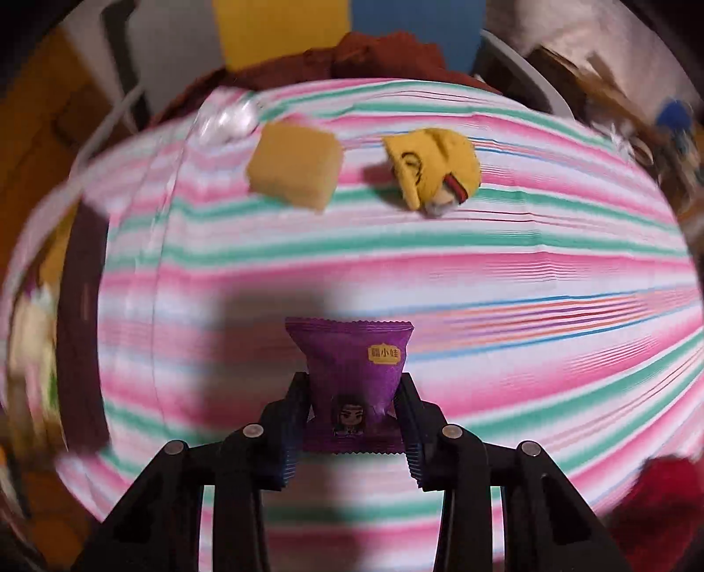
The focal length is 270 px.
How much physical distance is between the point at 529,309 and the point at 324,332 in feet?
0.520

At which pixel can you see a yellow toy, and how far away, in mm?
(434,170), 156 mm

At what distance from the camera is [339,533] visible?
130 mm

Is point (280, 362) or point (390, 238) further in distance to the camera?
point (390, 238)

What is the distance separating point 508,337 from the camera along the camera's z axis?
0.164 m

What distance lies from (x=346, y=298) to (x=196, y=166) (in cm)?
21.8

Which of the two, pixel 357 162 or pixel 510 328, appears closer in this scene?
pixel 510 328

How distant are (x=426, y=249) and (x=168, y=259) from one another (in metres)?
0.204

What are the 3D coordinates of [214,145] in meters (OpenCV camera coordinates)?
(-0.149, -0.177, 0.229)

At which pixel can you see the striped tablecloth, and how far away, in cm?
(484, 273), 17.9 cm

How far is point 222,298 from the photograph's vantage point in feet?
0.605

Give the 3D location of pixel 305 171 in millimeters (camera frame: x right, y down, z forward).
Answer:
(-33, -98, 175)

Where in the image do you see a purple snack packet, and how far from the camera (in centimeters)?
[352, 365], 9.4 centimeters

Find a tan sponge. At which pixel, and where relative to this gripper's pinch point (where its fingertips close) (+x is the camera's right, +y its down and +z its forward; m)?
(295, 170), offset (-0.040, -0.135, 0.044)

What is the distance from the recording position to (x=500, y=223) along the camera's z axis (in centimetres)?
19.0

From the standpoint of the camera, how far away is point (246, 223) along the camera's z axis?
0.203 meters

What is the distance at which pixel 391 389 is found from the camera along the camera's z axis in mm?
96

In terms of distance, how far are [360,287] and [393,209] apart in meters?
0.070

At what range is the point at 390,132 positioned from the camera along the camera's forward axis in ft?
0.721

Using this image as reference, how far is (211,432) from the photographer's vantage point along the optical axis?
0.508ft

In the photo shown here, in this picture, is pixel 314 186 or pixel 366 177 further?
pixel 366 177
